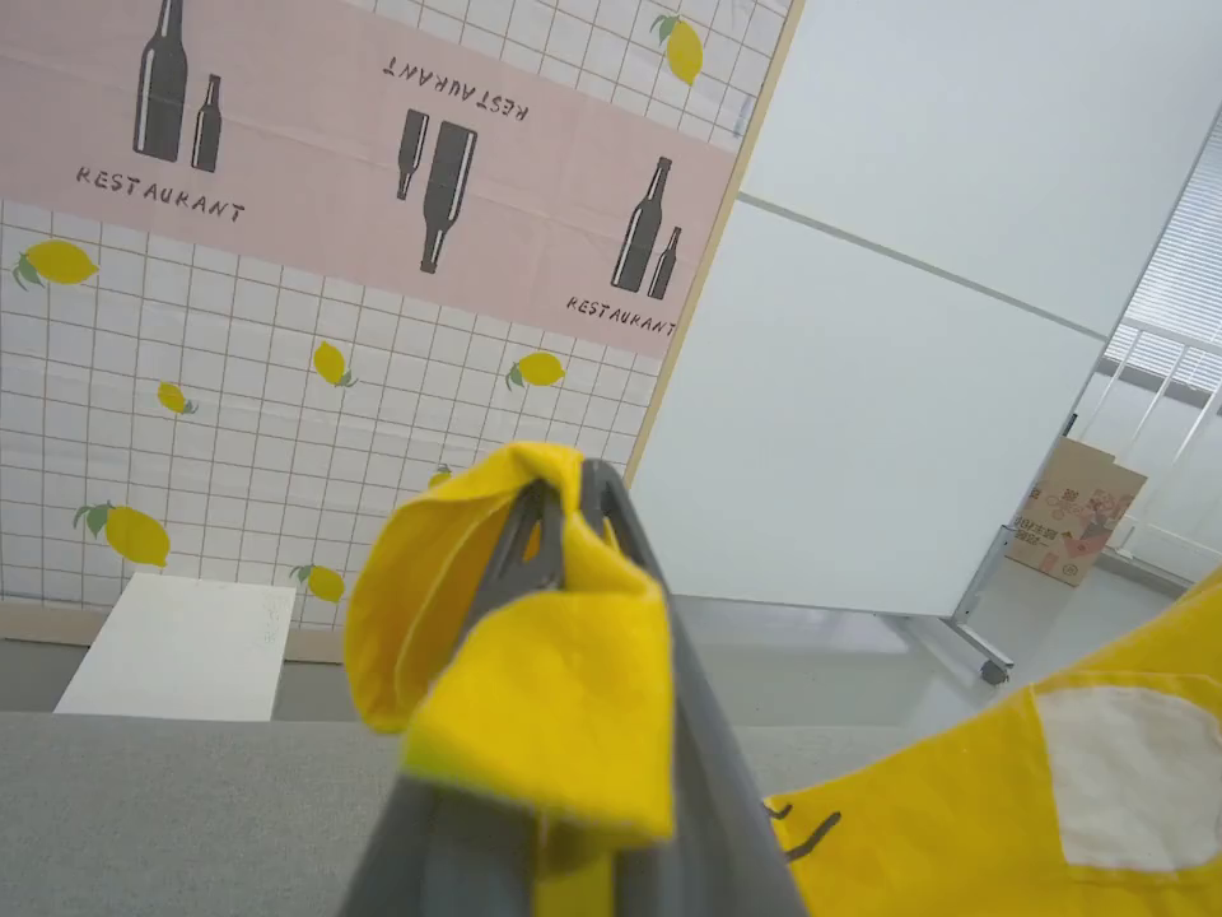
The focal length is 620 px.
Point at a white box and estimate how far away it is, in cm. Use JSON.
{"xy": [180, 648], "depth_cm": 76.4}
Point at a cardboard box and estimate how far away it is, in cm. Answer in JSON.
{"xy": [1080, 508], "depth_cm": 235.3}
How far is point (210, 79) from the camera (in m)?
0.659
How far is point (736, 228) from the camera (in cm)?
105.7
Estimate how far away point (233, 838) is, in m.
0.364
